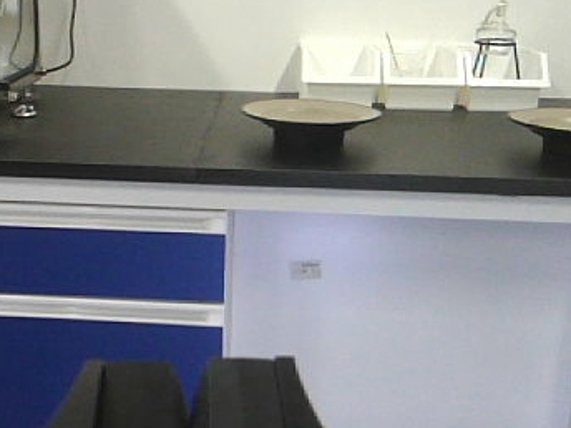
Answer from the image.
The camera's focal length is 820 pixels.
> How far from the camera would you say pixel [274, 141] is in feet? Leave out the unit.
4.3
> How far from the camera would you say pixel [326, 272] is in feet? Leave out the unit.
5.2
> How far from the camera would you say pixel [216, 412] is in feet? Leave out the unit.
0.3
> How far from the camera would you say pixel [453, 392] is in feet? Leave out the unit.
5.4
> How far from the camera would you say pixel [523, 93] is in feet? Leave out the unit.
5.4
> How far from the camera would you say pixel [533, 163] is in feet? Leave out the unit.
4.1
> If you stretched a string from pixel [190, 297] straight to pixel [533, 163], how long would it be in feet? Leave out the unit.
1.7
